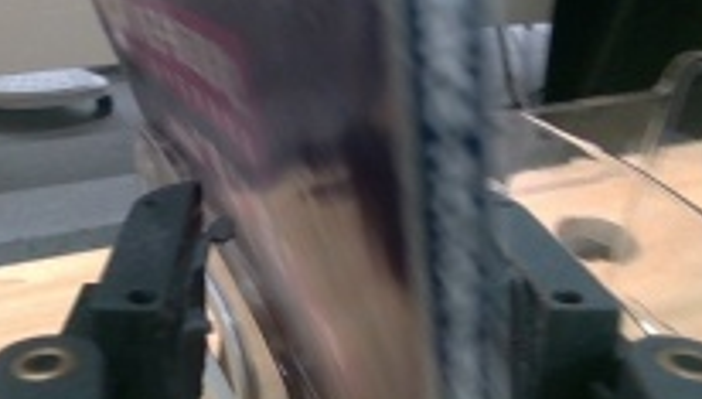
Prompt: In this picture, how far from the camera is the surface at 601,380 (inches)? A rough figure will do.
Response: Around 3 in

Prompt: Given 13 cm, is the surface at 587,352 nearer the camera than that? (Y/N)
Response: Y

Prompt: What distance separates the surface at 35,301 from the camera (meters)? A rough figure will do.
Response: Around 0.36 m

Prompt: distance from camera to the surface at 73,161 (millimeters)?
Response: Around 1652 mm

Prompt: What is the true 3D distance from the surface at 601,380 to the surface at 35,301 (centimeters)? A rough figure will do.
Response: Around 34 cm

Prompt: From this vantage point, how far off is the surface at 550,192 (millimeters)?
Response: Around 336 mm

